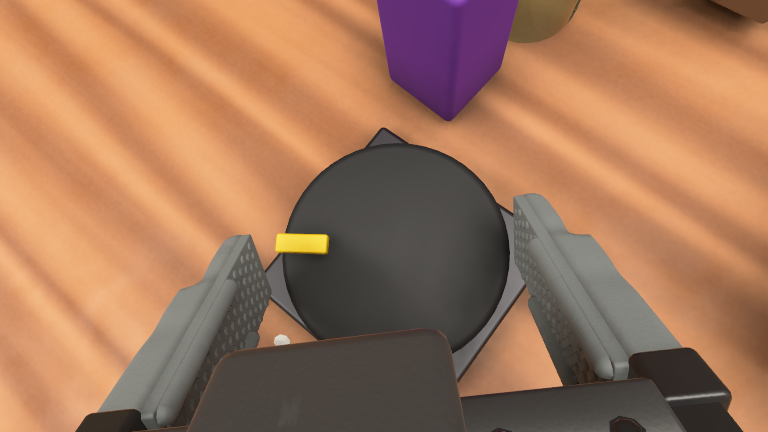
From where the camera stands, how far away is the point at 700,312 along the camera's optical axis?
0.696 ft

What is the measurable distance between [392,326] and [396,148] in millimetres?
76

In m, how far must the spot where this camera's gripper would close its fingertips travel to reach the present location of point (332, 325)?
0.04

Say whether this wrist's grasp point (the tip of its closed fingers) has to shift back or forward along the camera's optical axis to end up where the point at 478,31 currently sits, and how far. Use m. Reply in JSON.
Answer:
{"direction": "forward", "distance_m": 0.029}

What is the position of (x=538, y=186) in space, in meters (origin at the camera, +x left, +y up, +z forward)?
(-0.087, 0.017, 0.237)

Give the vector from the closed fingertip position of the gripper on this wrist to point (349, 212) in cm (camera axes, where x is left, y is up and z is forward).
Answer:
(1.5, 1.3, 2.3)

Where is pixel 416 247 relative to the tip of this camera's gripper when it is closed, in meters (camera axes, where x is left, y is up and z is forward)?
(-0.013, -0.001, 0.016)

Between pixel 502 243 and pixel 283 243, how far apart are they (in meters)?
0.09

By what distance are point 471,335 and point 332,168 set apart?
0.09 m

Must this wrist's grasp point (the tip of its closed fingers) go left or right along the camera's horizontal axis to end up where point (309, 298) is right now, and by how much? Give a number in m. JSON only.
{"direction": "left", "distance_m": 0.031}

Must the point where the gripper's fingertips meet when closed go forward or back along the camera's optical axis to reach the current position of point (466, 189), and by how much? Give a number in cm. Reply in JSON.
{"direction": "forward", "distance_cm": 1.9}

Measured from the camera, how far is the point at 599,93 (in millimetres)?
246

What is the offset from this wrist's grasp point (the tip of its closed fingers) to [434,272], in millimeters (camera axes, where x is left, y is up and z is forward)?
(-20, -11, 12)

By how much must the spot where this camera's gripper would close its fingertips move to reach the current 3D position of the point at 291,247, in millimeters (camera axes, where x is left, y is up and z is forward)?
(38, -1, 16)

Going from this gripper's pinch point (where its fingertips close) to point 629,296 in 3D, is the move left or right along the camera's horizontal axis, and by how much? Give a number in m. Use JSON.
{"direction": "right", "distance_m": 0.055}

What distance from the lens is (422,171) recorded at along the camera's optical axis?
181mm

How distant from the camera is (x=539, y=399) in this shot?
6.7 cm

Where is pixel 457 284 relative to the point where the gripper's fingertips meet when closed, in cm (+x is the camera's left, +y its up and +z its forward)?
(-2.9, -1.6, 1.0)

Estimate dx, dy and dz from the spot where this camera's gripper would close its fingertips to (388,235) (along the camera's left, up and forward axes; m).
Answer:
(-0.002, 0.003, 0.018)

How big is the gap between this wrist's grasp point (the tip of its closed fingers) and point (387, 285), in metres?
0.02
